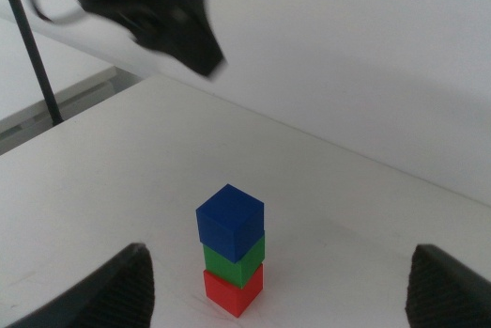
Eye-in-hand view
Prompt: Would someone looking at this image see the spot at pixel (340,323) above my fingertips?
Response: No.

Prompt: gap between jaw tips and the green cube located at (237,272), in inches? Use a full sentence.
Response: The gap from the gripper tips to the green cube located at (237,272) is around 13.5 inches.

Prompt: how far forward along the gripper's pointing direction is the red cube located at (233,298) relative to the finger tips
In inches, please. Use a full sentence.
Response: The fingertips would draw level with the red cube located at (233,298) after a forward move of 11.7 inches.

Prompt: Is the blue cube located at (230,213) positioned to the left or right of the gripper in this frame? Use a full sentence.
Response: Relative to the end effector, the blue cube located at (230,213) falls on the left.

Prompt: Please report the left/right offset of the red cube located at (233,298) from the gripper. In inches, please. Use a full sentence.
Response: The sideways correction needed to align the end effector with the red cube located at (233,298) is 1.6 inches left.

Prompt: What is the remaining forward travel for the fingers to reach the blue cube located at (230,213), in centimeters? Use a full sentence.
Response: The forward offset of the blue cube located at (230,213) from the gripper's fingertips along the gripper's pointing direction is 27.2 centimeters.

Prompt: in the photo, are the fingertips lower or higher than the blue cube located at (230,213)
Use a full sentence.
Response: The fingertips are lower in the photo.

